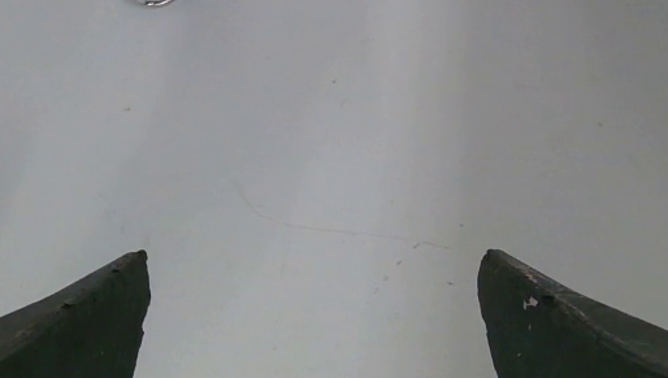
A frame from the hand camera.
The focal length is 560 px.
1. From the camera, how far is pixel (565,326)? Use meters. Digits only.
0.098
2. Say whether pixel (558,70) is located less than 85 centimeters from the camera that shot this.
yes
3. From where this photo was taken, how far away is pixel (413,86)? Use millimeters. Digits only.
464
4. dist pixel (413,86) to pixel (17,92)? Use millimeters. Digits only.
300
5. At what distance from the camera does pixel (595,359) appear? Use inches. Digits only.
3.4
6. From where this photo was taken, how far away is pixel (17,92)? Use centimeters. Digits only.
39.0
